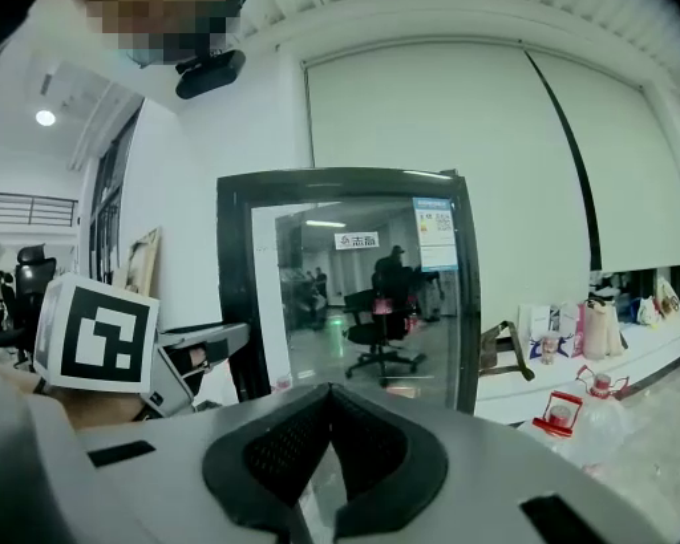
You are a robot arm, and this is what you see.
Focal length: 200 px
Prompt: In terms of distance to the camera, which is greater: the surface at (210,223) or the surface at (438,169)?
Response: The more distant is the surface at (210,223).

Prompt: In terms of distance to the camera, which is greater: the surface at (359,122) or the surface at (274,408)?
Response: The more distant is the surface at (359,122).

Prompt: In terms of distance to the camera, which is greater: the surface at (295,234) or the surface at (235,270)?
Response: The more distant is the surface at (295,234).

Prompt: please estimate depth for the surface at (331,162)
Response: Close to 116.7 cm.

